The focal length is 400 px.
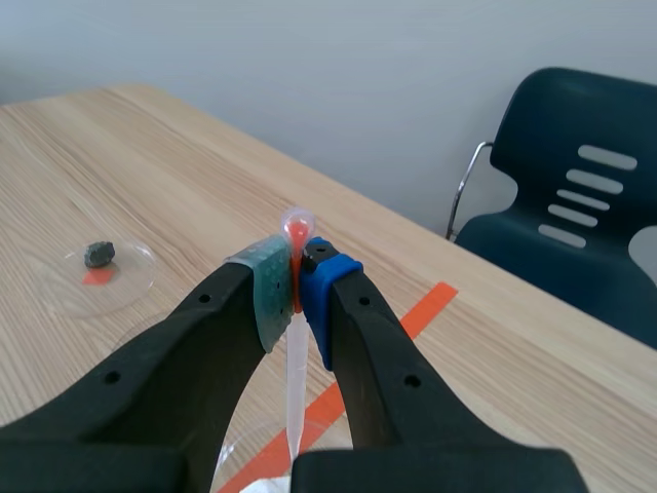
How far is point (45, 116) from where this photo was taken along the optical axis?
0.579 metres

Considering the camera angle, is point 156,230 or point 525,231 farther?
point 525,231

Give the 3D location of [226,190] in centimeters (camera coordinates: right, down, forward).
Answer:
(-12.7, -6.4, 47.2)

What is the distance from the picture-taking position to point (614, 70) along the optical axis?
0.790 metres

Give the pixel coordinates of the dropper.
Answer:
(297,361)

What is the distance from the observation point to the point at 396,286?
37.8cm

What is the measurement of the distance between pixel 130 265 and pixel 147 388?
33.9 cm

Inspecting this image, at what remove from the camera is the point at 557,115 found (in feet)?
2.658

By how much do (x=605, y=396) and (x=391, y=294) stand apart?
0.602 feet

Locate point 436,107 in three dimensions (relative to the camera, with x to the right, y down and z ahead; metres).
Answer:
(0.234, -0.315, 0.918)

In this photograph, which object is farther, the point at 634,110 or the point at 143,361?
the point at 634,110

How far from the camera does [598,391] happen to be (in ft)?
1.013

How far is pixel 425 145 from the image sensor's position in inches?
38.50

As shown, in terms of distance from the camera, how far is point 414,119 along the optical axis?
0.946 metres

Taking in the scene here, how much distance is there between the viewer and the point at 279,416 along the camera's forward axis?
269mm

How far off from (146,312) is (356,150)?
2.572 feet

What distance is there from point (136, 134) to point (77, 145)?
75 millimetres

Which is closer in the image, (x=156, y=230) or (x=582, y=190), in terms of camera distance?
(x=156, y=230)
